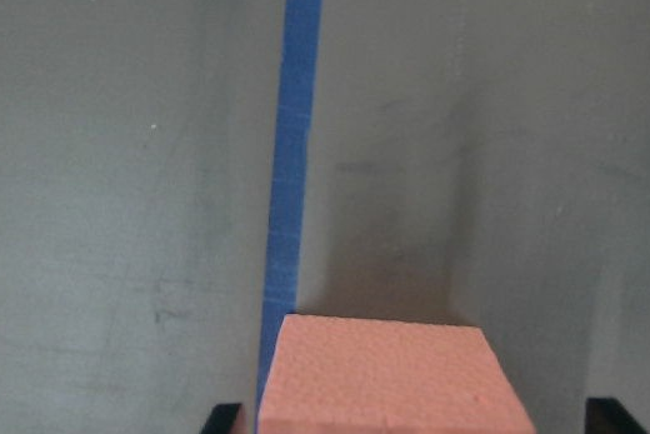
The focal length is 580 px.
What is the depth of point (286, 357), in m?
0.147
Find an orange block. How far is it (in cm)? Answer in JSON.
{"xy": [390, 404], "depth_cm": 12.7}
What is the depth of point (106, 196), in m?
0.172
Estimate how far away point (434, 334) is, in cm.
16.9
